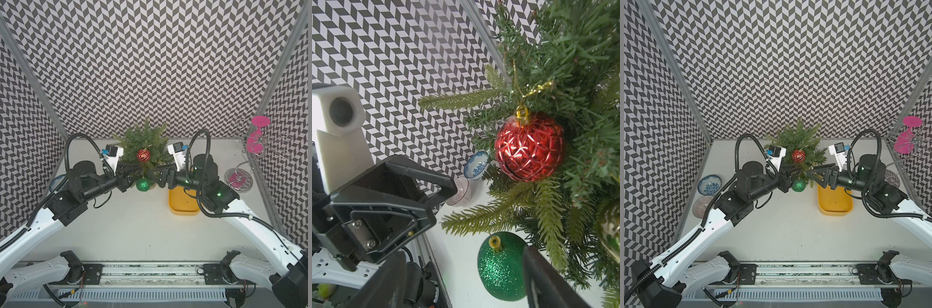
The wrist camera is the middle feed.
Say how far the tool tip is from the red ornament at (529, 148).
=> approx. 87 mm
